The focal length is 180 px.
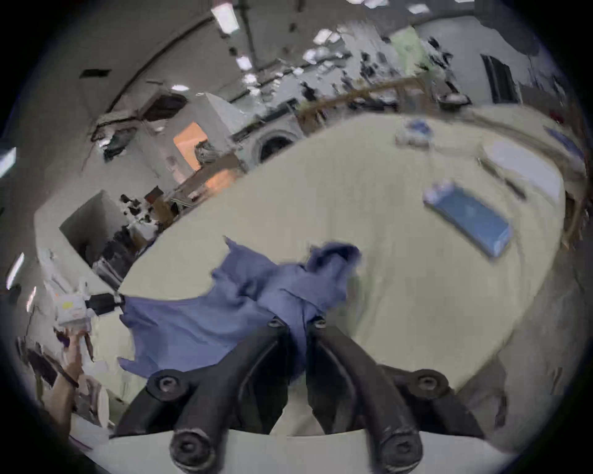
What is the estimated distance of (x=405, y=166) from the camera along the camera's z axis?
328mm

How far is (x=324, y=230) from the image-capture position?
0.31 m

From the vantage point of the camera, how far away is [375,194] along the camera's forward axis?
313mm

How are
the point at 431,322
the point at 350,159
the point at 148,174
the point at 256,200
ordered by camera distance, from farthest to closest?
the point at 148,174 > the point at 256,200 > the point at 350,159 > the point at 431,322

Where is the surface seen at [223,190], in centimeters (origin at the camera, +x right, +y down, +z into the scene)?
(-45.8, -28.9, 101.2)

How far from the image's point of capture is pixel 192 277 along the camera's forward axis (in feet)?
1.36

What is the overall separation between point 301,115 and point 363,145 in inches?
43.18

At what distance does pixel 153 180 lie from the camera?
4.63 metres

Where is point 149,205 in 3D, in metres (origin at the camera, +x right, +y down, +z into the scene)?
(-4.591, -0.987, 4.194)

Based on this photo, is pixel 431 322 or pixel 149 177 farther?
pixel 149 177

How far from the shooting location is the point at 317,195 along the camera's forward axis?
1.339 ft

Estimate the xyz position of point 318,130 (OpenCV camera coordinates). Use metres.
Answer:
(0.207, -1.008, 1.449)

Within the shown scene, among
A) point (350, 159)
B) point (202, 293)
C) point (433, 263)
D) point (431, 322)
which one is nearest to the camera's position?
point (431, 322)

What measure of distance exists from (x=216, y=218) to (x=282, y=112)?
3.798 feet

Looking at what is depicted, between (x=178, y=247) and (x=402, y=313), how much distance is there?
2.622 feet

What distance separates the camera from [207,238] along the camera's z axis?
21.68 inches

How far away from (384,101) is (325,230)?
14.329 ft

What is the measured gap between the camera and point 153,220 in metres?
3.13

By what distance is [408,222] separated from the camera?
0.23 meters

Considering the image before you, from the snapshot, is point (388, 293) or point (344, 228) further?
point (344, 228)

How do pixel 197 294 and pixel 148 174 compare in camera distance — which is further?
pixel 148 174

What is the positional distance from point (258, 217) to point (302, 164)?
1.006 feet

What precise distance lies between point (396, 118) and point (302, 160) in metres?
0.52
